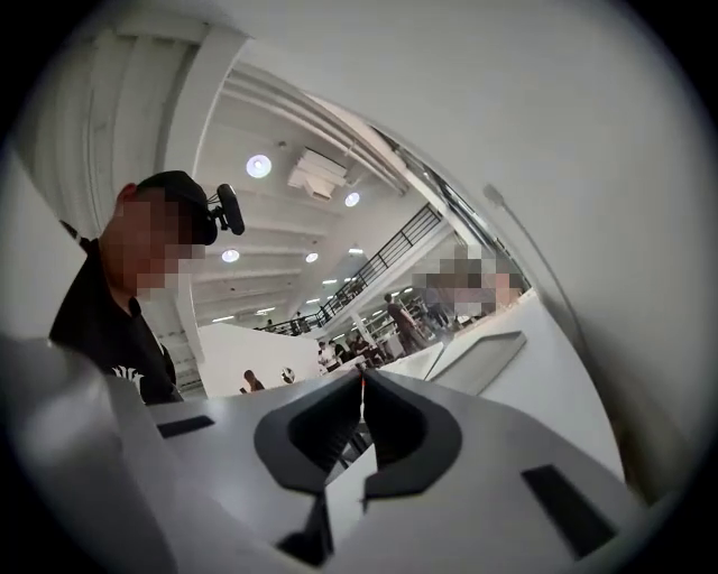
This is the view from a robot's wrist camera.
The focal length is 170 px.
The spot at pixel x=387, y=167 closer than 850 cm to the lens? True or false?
true
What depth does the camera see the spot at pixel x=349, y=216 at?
565 cm
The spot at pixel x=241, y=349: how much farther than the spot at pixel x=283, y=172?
91 cm
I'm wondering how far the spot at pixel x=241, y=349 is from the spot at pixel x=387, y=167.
667 cm
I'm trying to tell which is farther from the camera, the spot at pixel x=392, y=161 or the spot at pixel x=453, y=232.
the spot at pixel x=453, y=232
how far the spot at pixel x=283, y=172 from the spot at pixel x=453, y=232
484 cm
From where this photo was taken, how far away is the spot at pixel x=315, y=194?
382 cm
